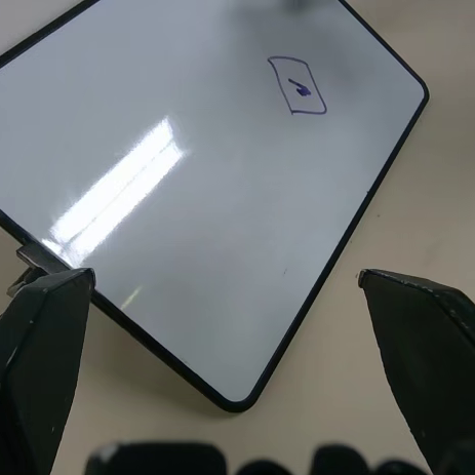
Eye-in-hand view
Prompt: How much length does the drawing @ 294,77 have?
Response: About 0.04 m

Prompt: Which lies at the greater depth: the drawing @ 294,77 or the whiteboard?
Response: The drawing

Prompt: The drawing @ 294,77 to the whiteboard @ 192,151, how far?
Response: About 0.10 m

